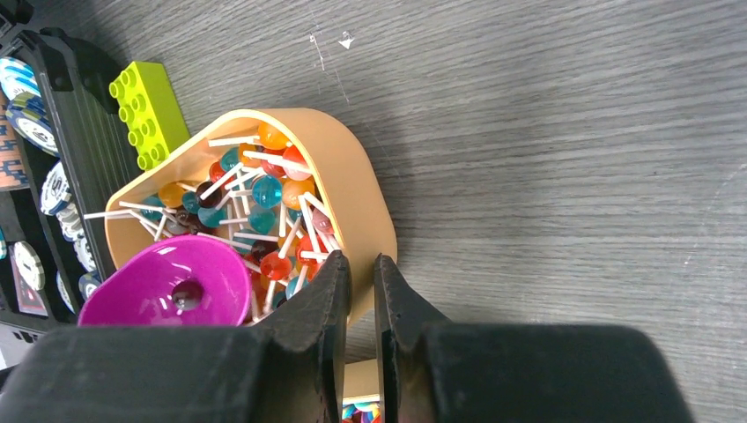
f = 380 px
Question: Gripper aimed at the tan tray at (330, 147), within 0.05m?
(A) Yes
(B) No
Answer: A

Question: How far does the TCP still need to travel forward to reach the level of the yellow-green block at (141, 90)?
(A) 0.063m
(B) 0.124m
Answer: B

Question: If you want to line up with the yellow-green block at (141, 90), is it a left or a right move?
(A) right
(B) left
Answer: B

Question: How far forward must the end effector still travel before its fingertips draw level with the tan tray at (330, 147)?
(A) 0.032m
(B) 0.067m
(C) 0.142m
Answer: A

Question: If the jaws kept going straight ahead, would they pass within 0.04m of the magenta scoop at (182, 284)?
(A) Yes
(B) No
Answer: B

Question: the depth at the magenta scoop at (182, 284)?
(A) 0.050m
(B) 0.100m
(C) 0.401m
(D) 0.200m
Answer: D

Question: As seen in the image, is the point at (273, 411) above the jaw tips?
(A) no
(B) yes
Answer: A

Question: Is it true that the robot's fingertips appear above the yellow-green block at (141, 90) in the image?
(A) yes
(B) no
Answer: B

